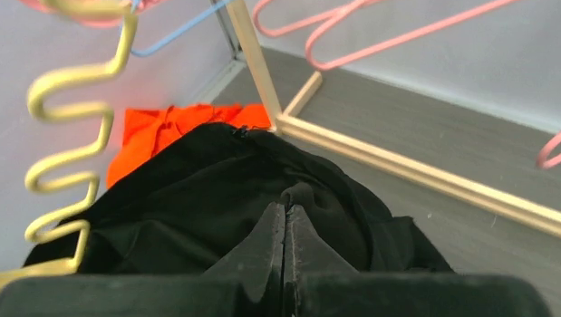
1. Depth of pixel 263,34 from the viewer, in m? Round it. Digits only.
0.82
2. Tell me which of pixel 138,90 and pixel 20,148 sits nearer to the lens.
pixel 20,148
3. In terms of distance from the camera, does pixel 89,27 exceed pixel 303,225? Write 1 for yes and 0 for no.
1
4. Depth check: is pixel 508,249 in front of pixel 492,158 from the camera's point of view? Write 1 for yes and 0 for no.
1
5. What's the spatial distance between pixel 508,249 and pixel 20,148, in m? Round it. Digits only.
0.73
6. Tell me the distance between pixel 492,158 and pixel 263,34. (in m) Round it. Digits only.
0.50
7. Please give distance of pixel 89,27 from pixel 303,225. (in m) Round it. Digits only.
0.67
